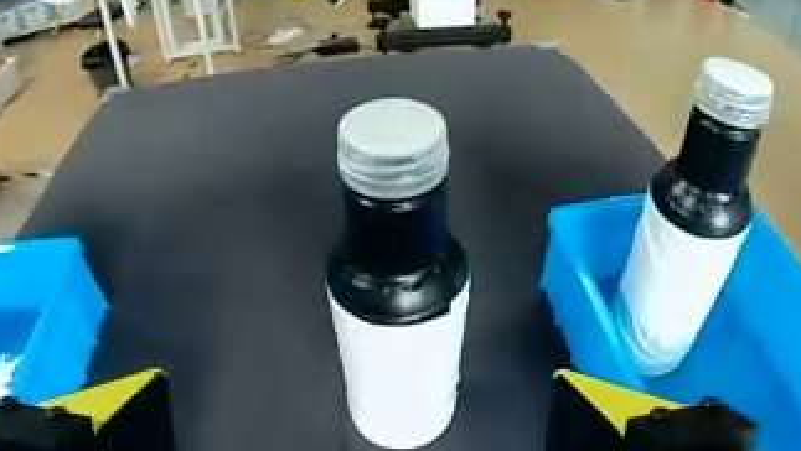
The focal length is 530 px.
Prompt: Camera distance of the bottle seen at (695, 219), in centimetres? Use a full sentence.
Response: The bottle seen at (695, 219) appears at a camera distance of 23.1 centimetres.

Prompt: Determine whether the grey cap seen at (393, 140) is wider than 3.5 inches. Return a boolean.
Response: false

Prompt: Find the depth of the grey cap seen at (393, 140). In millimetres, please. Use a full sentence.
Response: From the viewpoint of this photo, the grey cap seen at (393, 140) is 180 millimetres away.

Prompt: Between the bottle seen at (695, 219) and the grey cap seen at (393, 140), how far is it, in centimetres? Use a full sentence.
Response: The direct distance between the grey cap seen at (393, 140) and the bottle seen at (695, 219) works out to 16.5 centimetres.

